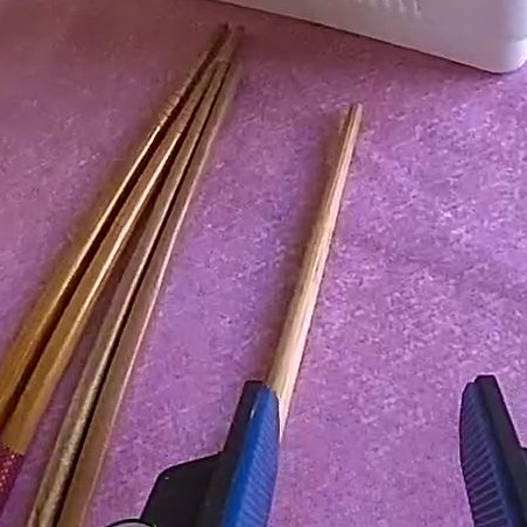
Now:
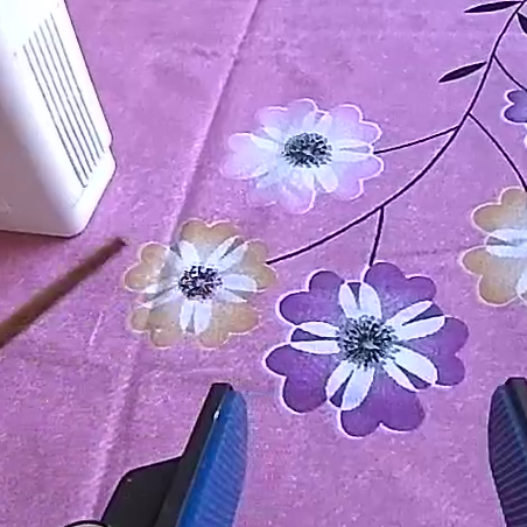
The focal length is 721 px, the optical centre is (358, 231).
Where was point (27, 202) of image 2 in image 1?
[459, 3]
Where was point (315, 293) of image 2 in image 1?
out of view
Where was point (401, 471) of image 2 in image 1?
out of view
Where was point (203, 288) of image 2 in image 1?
out of view
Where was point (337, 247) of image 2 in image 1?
out of view
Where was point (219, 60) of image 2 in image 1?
out of view
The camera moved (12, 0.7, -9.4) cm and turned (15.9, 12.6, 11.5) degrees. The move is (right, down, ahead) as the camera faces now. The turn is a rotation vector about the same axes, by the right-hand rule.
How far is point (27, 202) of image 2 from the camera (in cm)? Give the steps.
Same point in image 1: (459, 3)
Lens distortion: too large to triangulate
Estimated depth ≈ 28.6 cm
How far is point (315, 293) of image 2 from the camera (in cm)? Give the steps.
Same point in image 1: out of view, so can't triangulate
Estimated depth ≈ 27.6 cm
